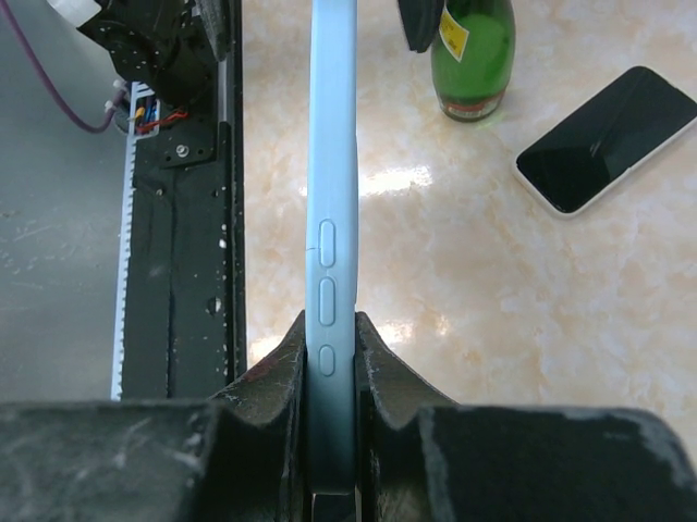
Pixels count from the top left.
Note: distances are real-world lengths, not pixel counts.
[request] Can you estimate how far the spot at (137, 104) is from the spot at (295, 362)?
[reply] About 0.531 meters, straight-line.
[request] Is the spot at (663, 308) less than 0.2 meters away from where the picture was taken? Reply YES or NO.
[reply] NO.
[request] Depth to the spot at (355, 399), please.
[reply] Roughly 0.101 meters.
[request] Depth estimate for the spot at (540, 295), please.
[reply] It's roughly 0.361 meters from the lens.
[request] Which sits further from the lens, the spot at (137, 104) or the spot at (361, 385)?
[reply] I think the spot at (137, 104).
